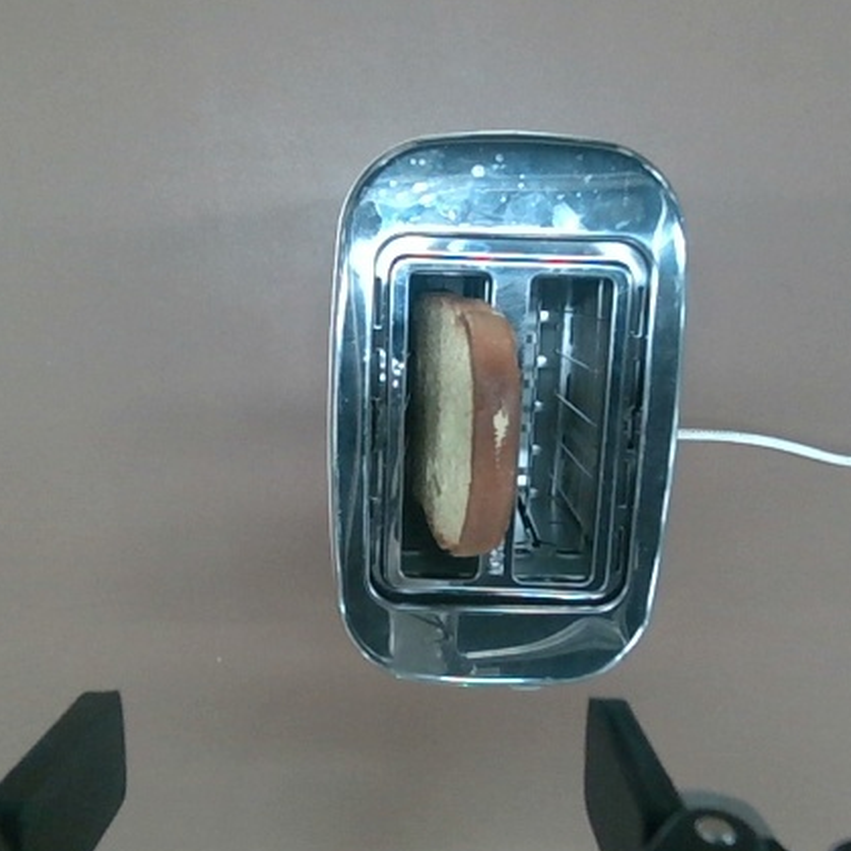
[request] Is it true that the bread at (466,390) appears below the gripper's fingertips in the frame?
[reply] No.
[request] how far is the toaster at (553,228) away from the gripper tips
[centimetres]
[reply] 22.9cm.
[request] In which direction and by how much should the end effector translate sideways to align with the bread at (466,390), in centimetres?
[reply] 3.2cm to the right.
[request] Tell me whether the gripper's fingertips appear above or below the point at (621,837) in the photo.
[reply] Above.
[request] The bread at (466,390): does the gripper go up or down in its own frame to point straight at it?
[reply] Up.
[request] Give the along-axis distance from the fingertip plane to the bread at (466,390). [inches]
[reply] 5.8in.
